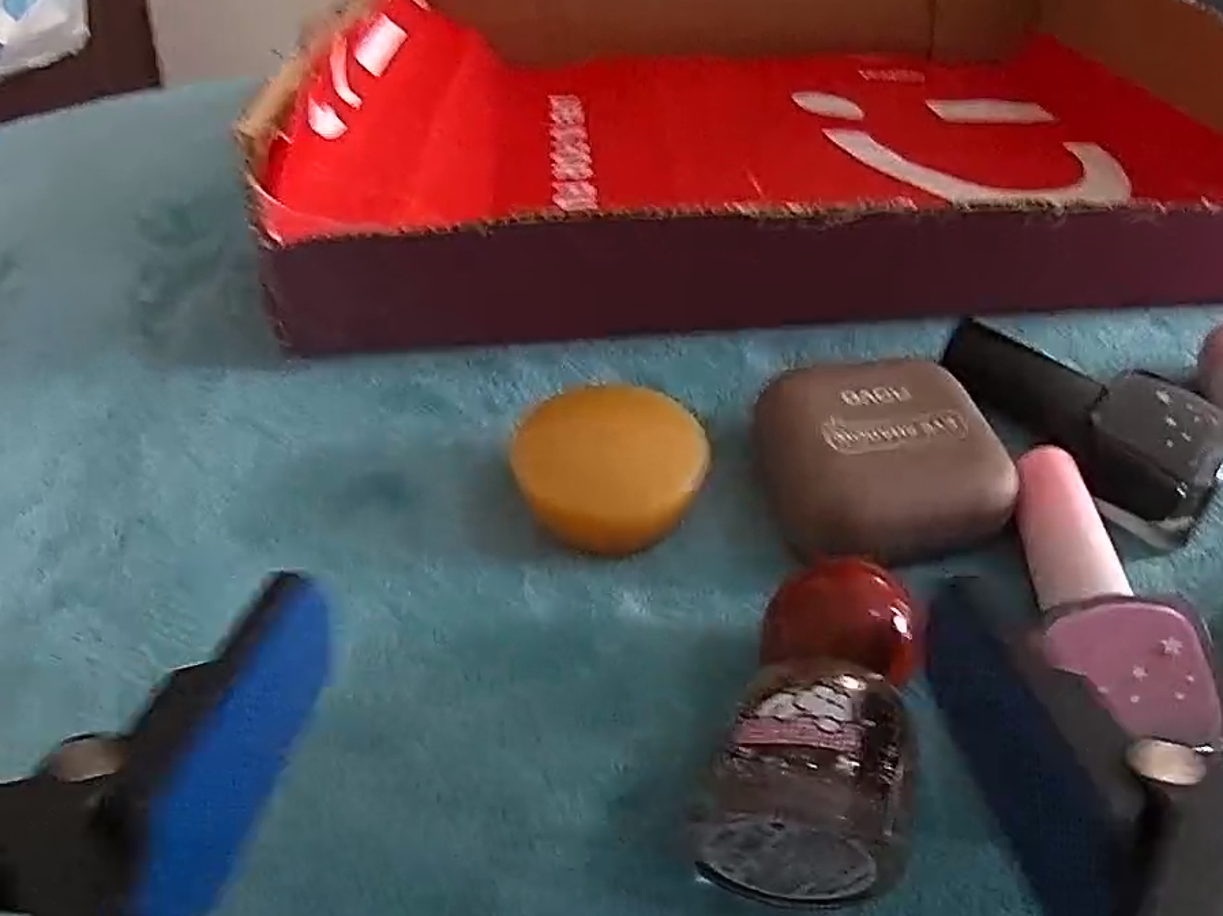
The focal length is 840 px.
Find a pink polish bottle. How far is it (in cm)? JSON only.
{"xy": [1107, 620], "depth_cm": 11.5}
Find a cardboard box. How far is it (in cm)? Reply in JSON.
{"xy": [807, 293], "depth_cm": 20.7}
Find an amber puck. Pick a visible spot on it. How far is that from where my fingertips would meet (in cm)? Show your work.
Where the fingertips would meet: at (619, 576), depth ≈ 13.1 cm
Amber puck: at (610, 466), depth ≈ 15.5 cm
Forward = object depth - fingertip depth = 15.5 - 13.1 = 2.4 cm
Right of the fingertips ≈ -0.2 cm
Down from the fingertips ≈ -1.5 cm
Total distance = √(forward² + right² + down²) = √(2.4² + (-0.2)² + (-1.5)²) = 2.8 cm
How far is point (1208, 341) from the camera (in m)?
0.185
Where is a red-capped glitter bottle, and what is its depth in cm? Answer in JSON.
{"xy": [814, 757], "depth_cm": 9.4}
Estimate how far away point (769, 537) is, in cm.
16.0
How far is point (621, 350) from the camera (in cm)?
21.2
